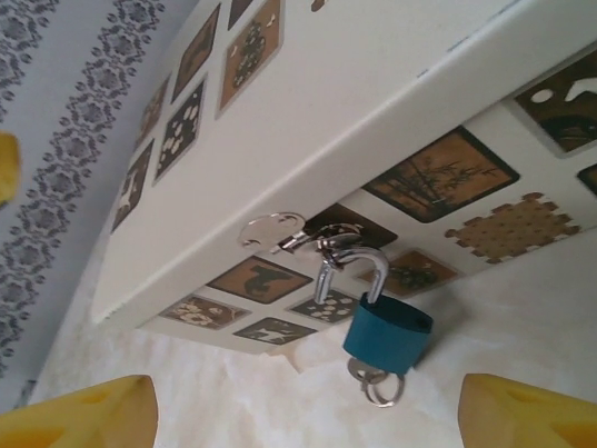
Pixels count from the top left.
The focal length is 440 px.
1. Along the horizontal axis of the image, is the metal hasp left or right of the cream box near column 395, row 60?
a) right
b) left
b) left
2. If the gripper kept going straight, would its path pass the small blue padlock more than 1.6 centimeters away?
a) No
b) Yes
b) Yes
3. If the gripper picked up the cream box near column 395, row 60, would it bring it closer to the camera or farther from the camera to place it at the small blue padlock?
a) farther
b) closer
a) farther
